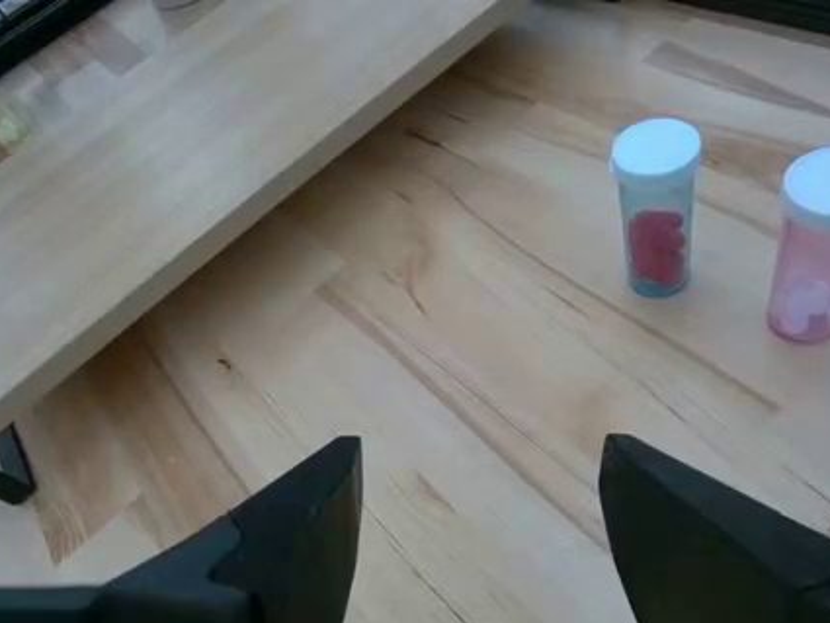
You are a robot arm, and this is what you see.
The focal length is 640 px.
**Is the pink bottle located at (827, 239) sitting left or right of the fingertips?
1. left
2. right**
2

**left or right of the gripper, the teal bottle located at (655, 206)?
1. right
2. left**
1

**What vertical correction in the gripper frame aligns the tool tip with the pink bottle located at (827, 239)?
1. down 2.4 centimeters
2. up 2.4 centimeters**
2

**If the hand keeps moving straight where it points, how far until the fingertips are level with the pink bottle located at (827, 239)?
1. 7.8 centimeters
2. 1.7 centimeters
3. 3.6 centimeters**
1

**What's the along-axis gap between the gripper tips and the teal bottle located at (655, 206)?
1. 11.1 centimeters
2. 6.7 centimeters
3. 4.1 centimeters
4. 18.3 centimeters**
1

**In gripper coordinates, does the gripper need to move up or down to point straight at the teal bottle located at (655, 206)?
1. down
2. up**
2

